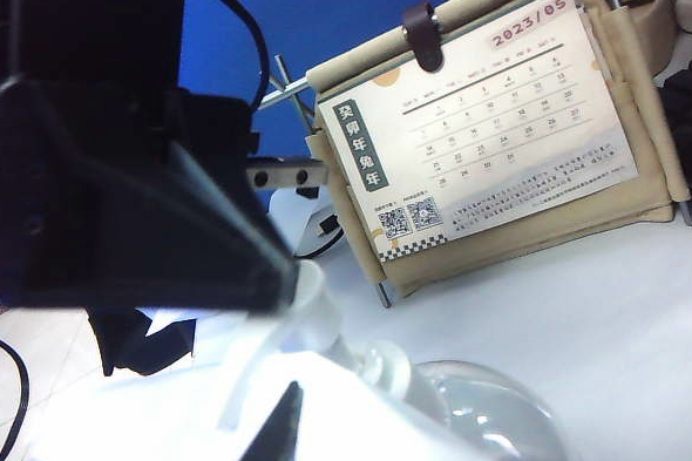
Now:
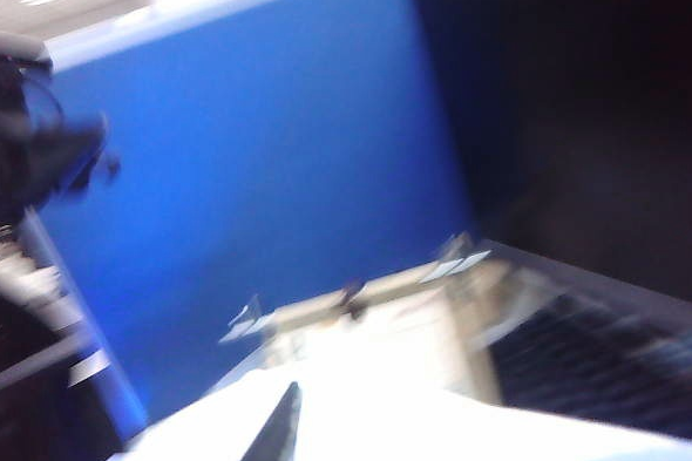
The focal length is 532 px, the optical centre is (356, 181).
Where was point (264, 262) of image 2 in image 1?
[307, 44]
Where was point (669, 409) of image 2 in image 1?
out of view
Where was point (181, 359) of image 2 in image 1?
hidden
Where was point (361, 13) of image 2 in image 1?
out of view
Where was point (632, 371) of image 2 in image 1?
out of view
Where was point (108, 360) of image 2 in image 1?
hidden
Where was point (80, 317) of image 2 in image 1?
hidden
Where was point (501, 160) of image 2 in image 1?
out of view
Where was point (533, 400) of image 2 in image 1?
out of view
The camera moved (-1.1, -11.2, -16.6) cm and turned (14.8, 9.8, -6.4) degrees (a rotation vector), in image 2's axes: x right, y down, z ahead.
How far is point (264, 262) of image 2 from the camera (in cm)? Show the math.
Same point in image 1: (307, 44)
Lens distortion: small
Corrected for the turn = (307, 44) rotated by (-14.8, -9.8, 6.4) degrees = (224, 173)
Parallax in y = 173 - 262 = -89 px
Pixels from centre = 173 - 181 = -8 px
Depth = (focal length * move down - pixels from centre * move ahead) / parallax = (532 * (-11.2) - (-8) * (-16.6)) / (-89) = (-5958.4 - 132.8) / (-89) = -6091.2 / (-89) = 68.4 cm
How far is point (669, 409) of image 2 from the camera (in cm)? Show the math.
Same point in image 1: out of view, so can't triangulate
Depth by eye ~ 39.9 cm
